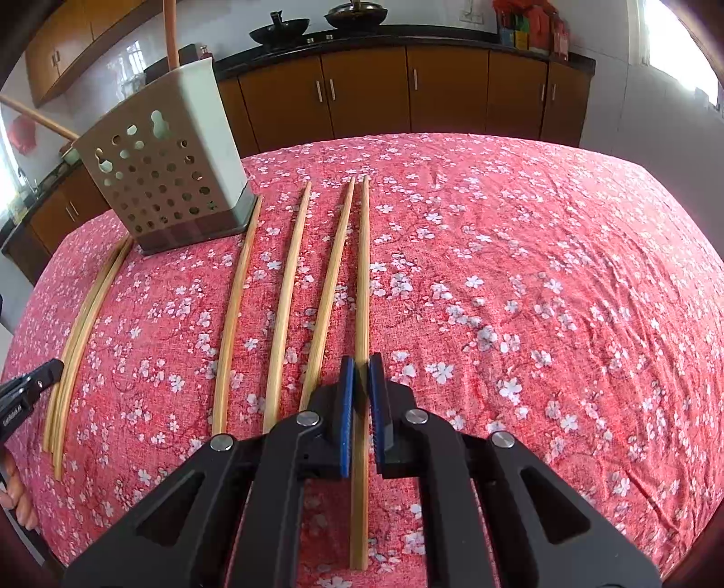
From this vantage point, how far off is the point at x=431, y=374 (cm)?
12.6
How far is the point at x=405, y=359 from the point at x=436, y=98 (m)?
1.397
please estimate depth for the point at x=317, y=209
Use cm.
21.8
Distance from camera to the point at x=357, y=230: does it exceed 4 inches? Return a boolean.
True
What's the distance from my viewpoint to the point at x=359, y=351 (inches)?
5.2
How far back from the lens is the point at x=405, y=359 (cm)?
13.2
